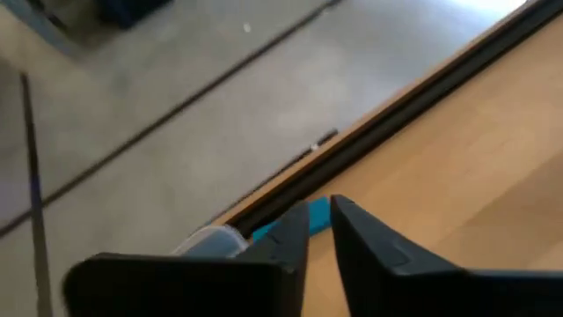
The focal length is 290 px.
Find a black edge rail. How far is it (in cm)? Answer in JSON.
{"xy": [420, 98], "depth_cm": 28.1}
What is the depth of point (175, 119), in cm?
153.8
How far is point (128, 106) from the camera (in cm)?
171.3
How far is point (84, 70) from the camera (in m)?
2.053
